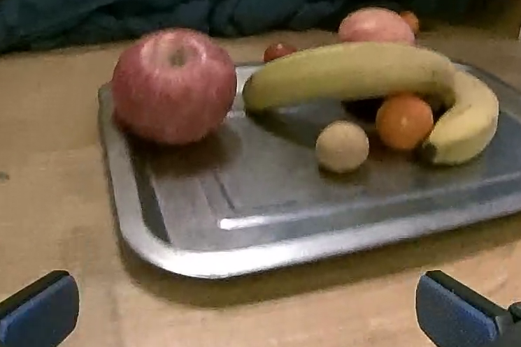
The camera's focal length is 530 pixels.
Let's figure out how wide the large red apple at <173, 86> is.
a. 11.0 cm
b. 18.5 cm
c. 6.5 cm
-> c. 6.5 cm
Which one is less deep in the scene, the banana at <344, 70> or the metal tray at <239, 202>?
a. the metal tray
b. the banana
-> a. the metal tray
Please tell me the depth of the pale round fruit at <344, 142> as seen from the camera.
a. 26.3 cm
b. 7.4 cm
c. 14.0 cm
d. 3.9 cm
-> a. 26.3 cm
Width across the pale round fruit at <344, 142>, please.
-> 2.7 cm
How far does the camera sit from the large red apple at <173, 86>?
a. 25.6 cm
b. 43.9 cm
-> a. 25.6 cm
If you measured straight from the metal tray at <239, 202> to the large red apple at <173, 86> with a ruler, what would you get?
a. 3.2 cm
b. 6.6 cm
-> b. 6.6 cm
